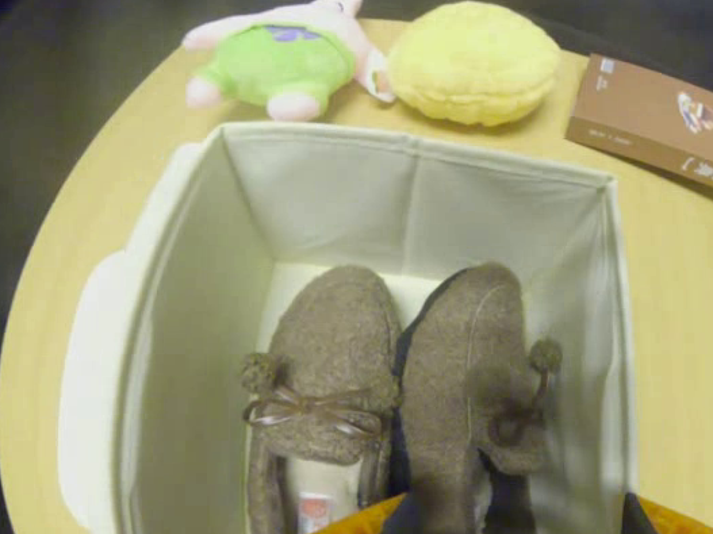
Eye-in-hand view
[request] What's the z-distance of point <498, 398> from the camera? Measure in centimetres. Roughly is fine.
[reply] 19cm.
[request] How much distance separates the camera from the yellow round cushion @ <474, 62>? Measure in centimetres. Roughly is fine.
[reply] 35cm.
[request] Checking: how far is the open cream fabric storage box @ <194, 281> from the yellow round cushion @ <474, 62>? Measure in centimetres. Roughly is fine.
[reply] 30cm.
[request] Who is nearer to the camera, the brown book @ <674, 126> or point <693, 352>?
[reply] Point <693, 352>.
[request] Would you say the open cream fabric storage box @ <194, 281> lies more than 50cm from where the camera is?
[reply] Nope.
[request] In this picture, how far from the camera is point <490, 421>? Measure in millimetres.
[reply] 184mm.
